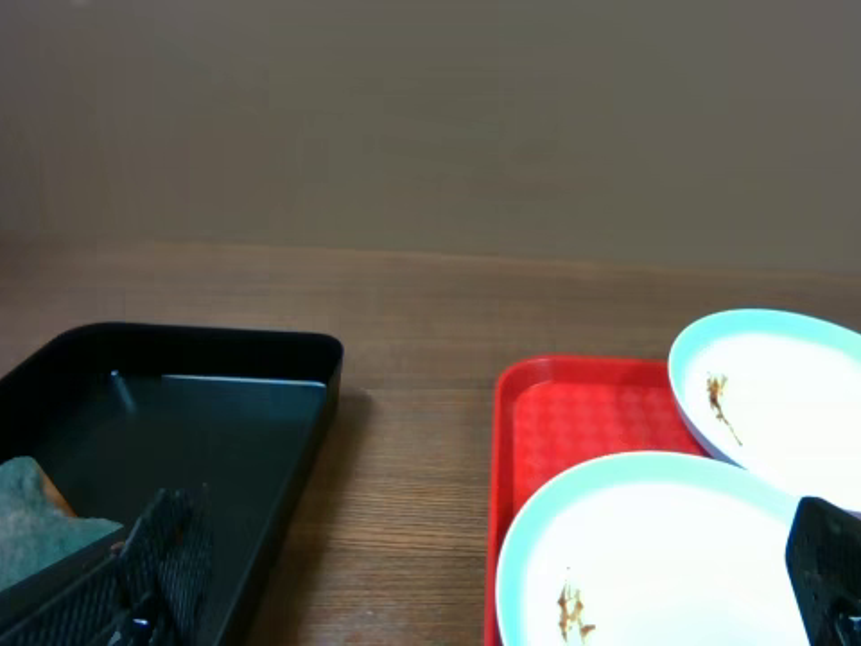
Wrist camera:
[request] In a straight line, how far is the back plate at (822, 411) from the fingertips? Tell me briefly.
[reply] 38 centimeters from the fingertips.
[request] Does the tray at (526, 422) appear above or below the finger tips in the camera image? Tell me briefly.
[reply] The tray at (526, 422) appears above the finger tips in the camera image.
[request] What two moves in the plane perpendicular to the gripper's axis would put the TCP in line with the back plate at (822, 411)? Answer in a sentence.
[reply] It's 22 centimeters to the right and 16 centimeters down in the gripper's frame.
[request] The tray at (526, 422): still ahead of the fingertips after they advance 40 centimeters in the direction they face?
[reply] No.
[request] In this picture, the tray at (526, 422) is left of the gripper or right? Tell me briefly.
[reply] Looks like right.
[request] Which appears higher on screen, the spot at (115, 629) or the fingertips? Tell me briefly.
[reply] The fingertips are higher in the image.
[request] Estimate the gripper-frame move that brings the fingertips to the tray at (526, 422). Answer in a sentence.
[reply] In the gripper's own frame, the offset from the fingertips to the tray at (526, 422) is 2 centimeters to the right, 15 centimeters down and 24 centimeters forward.
